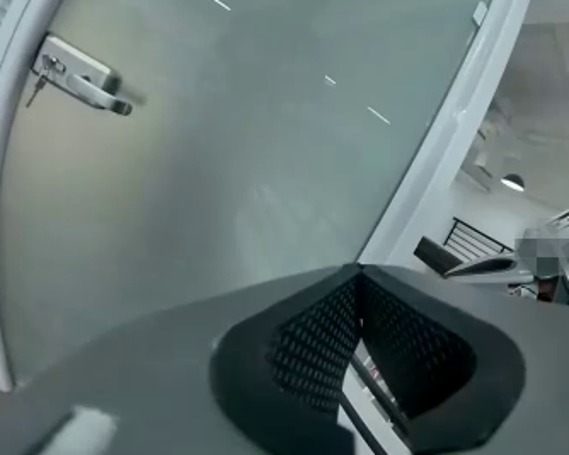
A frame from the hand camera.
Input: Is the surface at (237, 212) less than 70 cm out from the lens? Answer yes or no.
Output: yes
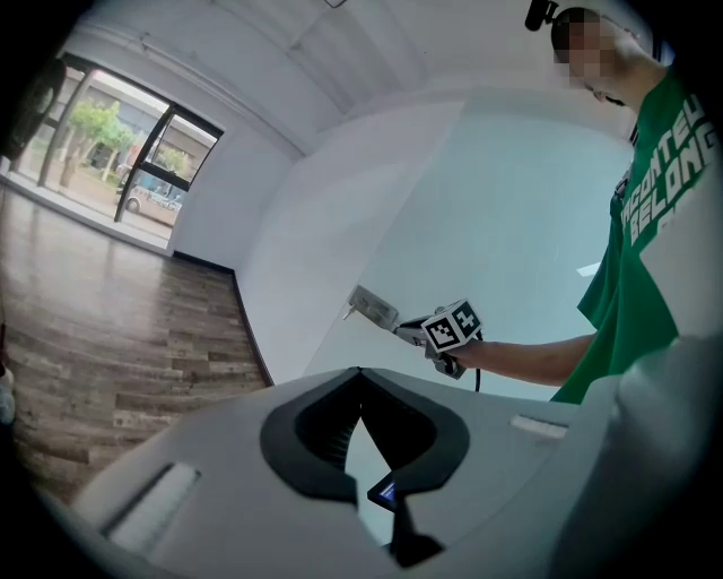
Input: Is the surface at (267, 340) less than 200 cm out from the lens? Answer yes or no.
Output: yes
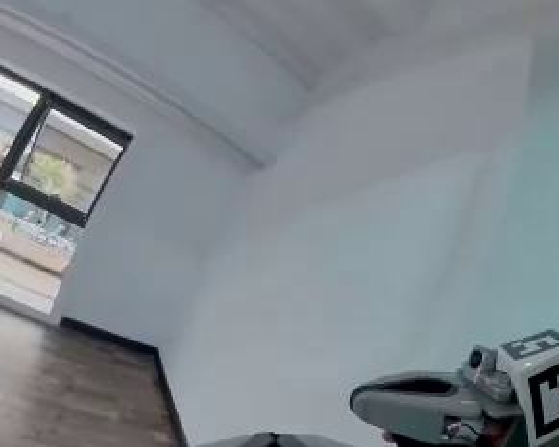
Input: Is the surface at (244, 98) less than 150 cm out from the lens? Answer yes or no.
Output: no
